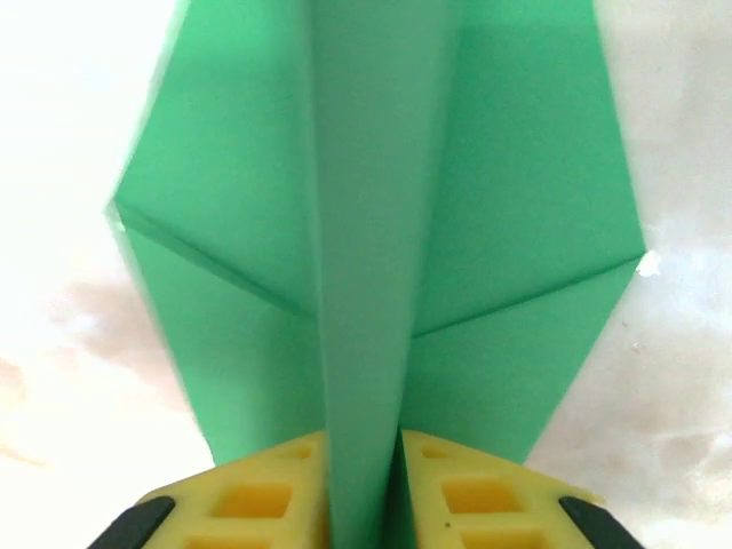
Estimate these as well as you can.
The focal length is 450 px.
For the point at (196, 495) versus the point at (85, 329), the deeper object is the point at (85, 329).
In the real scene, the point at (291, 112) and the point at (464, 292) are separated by 1.8 in, point to point.
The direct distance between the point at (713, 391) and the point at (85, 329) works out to 5.0 in.
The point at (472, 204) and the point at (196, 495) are 2.6 in apart.
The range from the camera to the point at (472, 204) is 3.3 in.
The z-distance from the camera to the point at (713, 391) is 3.4 in.
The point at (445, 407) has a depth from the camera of 3.6 in.
